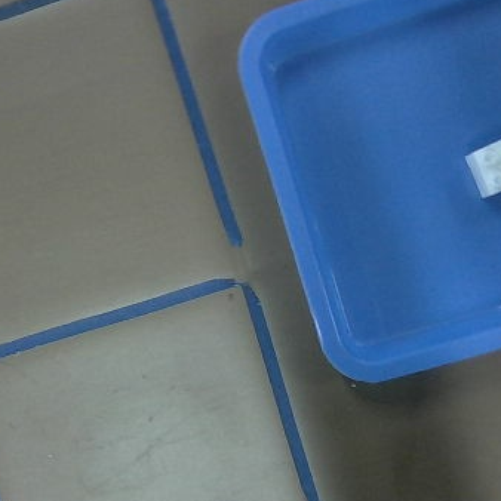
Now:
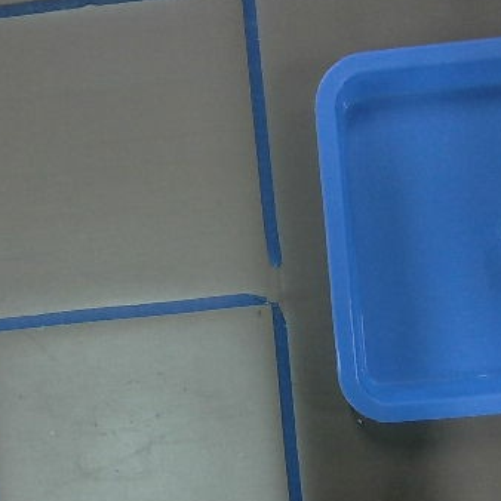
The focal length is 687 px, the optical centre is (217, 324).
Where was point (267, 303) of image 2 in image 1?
[236, 284]
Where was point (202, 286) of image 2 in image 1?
[167, 281]
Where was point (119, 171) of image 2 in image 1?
[61, 181]
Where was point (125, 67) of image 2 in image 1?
[45, 75]
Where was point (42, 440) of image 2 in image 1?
[41, 466]
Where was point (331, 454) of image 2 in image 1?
[331, 424]
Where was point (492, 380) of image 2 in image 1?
[480, 317]
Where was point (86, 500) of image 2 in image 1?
out of view
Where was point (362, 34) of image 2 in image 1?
out of view
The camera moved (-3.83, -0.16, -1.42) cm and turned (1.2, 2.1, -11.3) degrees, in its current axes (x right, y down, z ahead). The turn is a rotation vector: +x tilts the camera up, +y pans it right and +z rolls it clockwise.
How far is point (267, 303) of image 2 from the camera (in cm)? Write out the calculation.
Match in image 1: (236, 284)
Lens distortion: small
Corrected for the turn = (236, 284) rotated by (-1.2, -2.1, 11.3) degrees = (217, 300)
Shift in x = 217 - 267 = -50 px
Pixels from centre = 217 - 217 = 0 px
Depth = (focal length · move right - pixels from centre · move ahead) / shift = (687 · (-3.83) - 0 · (-1.42)) / (-50) = (-2631.21 - 0) / (-50) = -2631.21 / (-50) = 52.6 cm
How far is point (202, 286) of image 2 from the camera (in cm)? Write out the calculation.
Match in image 1: (167, 281)
Lens distortion: small
Corrected for the turn = (167, 281) rotated by (-1.2, -2.1, 11.3) degrees = (150, 284)
Shift in x = 150 - 202 = -52 px
Pixels from centre = 150 - 217 = -67 px
Depth = (focal length · move right - pixels from centre · move ahead) / shift = (687 · (-3.83) - (-67) · (-1.42)) / (-52) = (-2631.21 - 95.14) / (-52) = -2726.35 / (-52) = 52.4 cm
